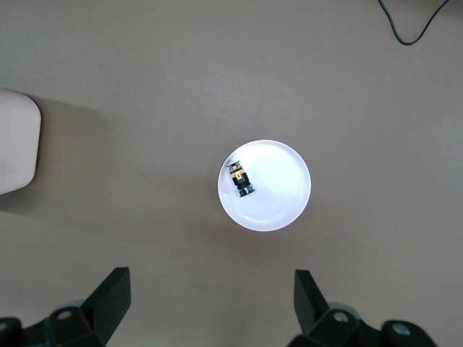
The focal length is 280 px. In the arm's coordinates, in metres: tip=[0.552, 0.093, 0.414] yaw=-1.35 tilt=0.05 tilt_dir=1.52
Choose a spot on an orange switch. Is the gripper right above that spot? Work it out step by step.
Orange switch: pixel (241, 180)
Spot straight below the gripper: (235, 185)
Gap right in the image ≈ 0.012 m
Gap up in the image ≈ 0.010 m
Image right, in the arm's axes = (cos(yaw), sin(yaw)) = (cos(-1.35), sin(-1.35)) = (0.219, -0.976)
Image up, in the arm's axes = (-sin(yaw), cos(yaw)) = (0.976, 0.219)
Move = gap right × image right + gap up × image up = 0.012 × (0.219, -0.976) + 0.010 × (0.976, 0.219) = (0.012, -0.010) m
Goal = tip + move = (0.552, 0.093) + (0.012, -0.010) = (0.564, 0.083) m
Length of the move = √(0.012² + (-0.010)²) = 0.016 m
Lined up (within 0.02 m)? 0.016 < 0.02, so yes
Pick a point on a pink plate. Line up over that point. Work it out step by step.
Pink plate: pixel (285, 202)
Spot straight below the gripper: (235, 185)
Gap right in the image ≈ 0.101 m
Gap up in the image ≈ -0.040 m
Image right, in the arm's axes = (cos(yaw), sin(yaw)) = (cos(-1.35), sin(-1.35)) = (0.219, -0.976)
Image up, in the arm's axes = (-sin(yaw), cos(yaw)) = (0.976, 0.219)
Move = gap right × image right + gap up × image up = 0.101 × (0.219, -0.976) + (-0.040) × (0.976, 0.219) = (-0.017, -0.107) m
Goal = tip + move = (0.552, 0.093) + (-0.017, -0.107) = (0.535, -0.014) m
Length of the move = √((-0.017)² + (-0.107)²) = 0.108 m
Lined up before moving (within 0.02 m)? 0.108 ≥ 0.02, so no
